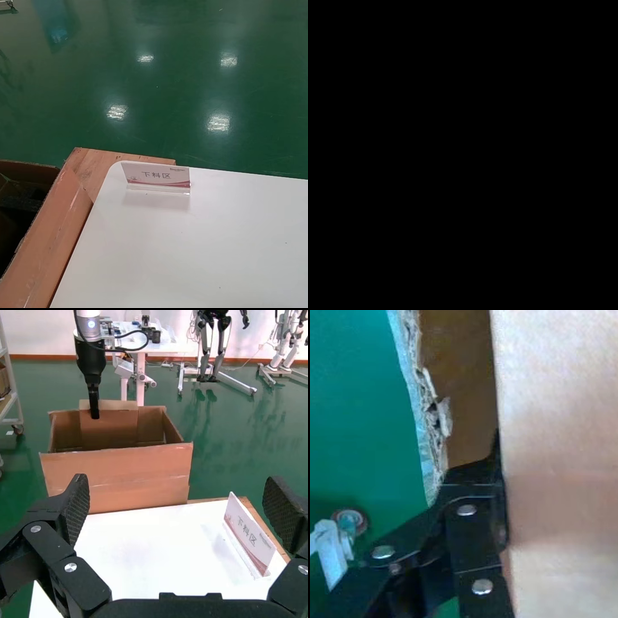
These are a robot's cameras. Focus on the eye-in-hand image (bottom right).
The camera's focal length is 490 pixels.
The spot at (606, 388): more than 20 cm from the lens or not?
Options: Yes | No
No
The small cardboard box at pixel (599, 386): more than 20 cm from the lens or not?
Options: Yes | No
No
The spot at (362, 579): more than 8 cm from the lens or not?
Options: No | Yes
Yes
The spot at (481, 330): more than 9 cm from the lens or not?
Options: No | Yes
Yes
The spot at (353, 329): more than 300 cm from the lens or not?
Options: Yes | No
No
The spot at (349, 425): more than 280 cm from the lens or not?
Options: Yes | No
No
